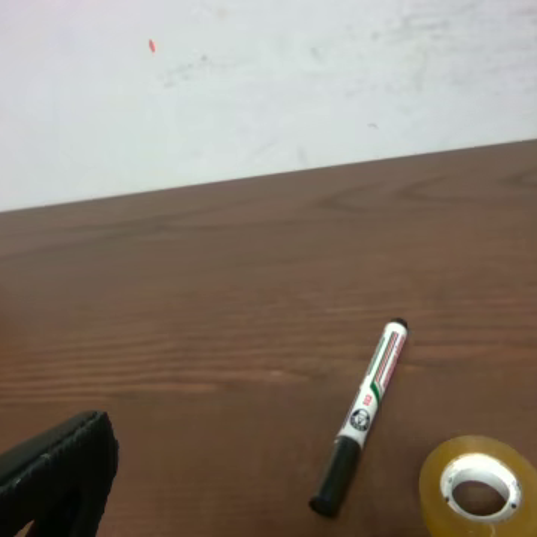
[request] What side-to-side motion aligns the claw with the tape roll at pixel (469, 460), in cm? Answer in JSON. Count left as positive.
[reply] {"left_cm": -6.6}
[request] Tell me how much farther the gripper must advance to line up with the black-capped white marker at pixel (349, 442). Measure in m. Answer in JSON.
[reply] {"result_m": 0.120}
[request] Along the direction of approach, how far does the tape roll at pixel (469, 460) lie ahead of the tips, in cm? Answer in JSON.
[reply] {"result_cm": 9.8}
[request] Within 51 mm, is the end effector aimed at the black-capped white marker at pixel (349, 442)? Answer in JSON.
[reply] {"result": false}
